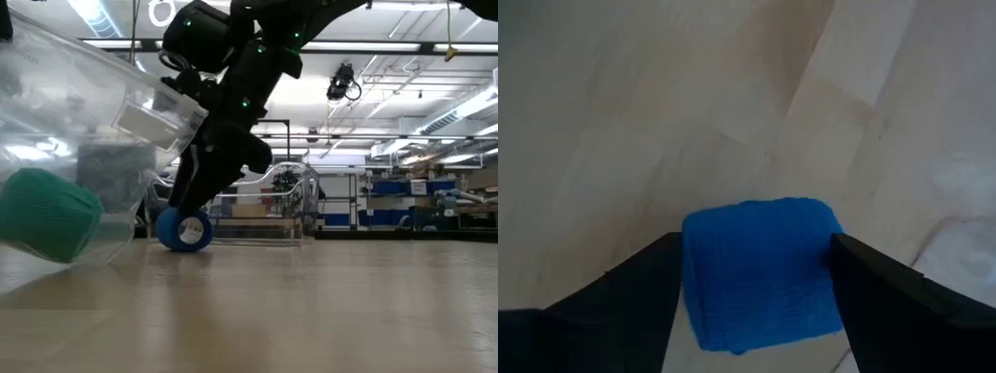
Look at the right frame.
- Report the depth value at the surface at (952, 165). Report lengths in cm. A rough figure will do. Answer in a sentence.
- The z-distance from the camera to the surface at (952, 165) is 20 centimeters.
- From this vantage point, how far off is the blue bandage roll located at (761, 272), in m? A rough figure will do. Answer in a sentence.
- The camera sees the blue bandage roll located at (761, 272) at a depth of 0.11 meters.
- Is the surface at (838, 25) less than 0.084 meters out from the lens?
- no
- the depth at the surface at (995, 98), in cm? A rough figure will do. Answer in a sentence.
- The distance from the camera to the surface at (995, 98) is 22 centimeters.
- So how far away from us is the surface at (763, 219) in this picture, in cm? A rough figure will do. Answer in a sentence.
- In camera coordinates, the surface at (763, 219) has a depth of 12 centimeters.
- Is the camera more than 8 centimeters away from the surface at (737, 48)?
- yes
